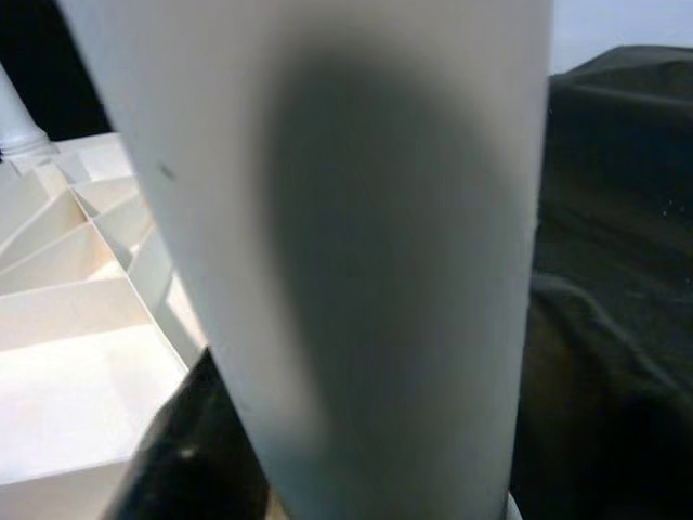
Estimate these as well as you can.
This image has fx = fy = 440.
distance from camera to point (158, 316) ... 22.5 cm
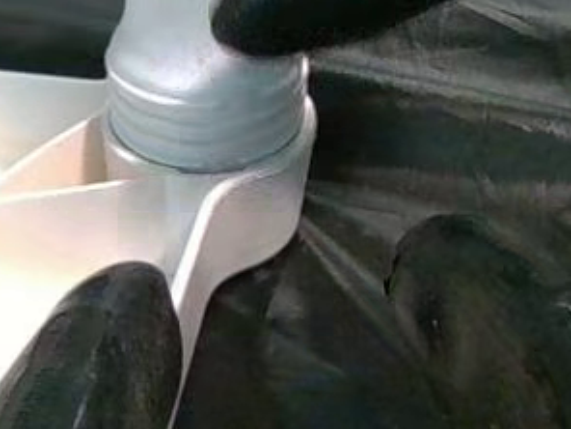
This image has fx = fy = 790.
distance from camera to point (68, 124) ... 20.5 cm
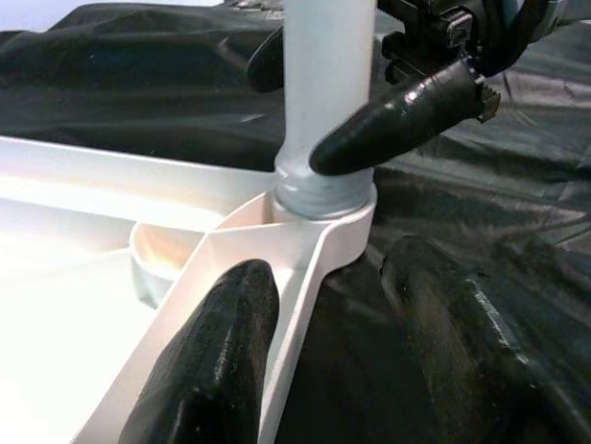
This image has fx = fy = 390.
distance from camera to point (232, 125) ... 30.3 cm
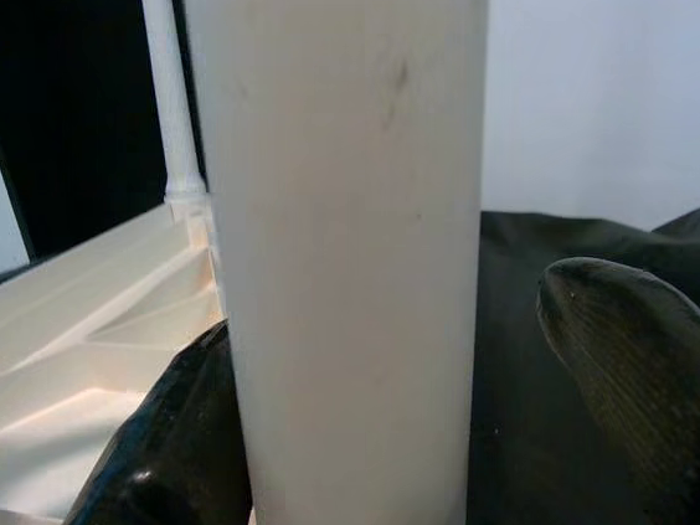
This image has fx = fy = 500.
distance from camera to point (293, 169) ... 5.7 cm
